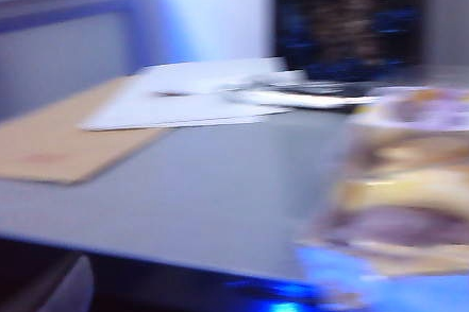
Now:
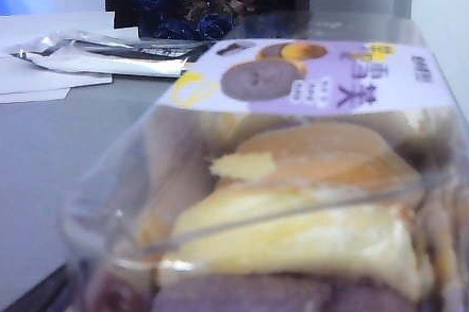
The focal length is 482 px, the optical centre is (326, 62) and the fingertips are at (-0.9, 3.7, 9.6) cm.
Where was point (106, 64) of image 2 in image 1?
[283, 98]
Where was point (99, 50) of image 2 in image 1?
[274, 89]
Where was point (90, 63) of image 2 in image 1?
[272, 98]
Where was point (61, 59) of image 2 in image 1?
[251, 95]
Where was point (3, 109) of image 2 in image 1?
[221, 128]
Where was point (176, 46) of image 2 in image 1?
[327, 85]
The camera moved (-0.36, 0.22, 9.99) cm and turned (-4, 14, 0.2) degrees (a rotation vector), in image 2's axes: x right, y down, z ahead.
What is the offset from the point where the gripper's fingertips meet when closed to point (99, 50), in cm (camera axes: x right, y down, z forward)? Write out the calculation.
Match in image 1: (274, 89)
Lens distortion: small
Without the rotation = (274, 89) rotated by (4, -14, -0.2) degrees = (149, 56)
Parallax in x = 149 - 99 = 50 px
Pixels from centre = 149 - 326 = -177 px
Depth = (focal length * move right - pixels from centre * move ahead) / parallax = (482 * (-0.36) - (-177) * 9.99) / 50 = (-173.52 - (-1768.23)) / 50 = 1594.71 / 50 = 31.9 cm
Right of the camera ≈ -14.9 cm
Down from the camera ≈ -0.8 cm
From the fingertips = (right, down, depth) - fingertips = (-14.9, -0.8, 31.9) - (-0.9, 3.7, 9.6) = (-14.0, -4.5, 22.3) cm
Between the fingers? no
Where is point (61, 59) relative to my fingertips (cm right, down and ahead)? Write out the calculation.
Match in image 1: (251, 95)
Lens distortion: small
Without the rotation = (251, 95) rotated by (4, -14, -0.2) degrees = (123, 63)
Parallax in x = 123 - 61 = 62 px
Pixels from centre = 123 - 326 = -203 px
Depth = (focal length * move right - pixels from centre * move ahead) / parallax = (482 * (-0.36) - (-203) * 9.99) / 62 = (-173.52 - (-2027.97)) / 62 = 1854.45 / 62 = 29.9 cm
Right of the camera ≈ -16.2 cm
Down from the camera ≈ -0.1 cm
From the fingertips = (right, down, depth) - fingertips = (-16.2, -0.1, 29.9) - (-0.9, 3.7, 9.6) = (-15.3, -3.8, 20.3) cm
Between the fingers? no
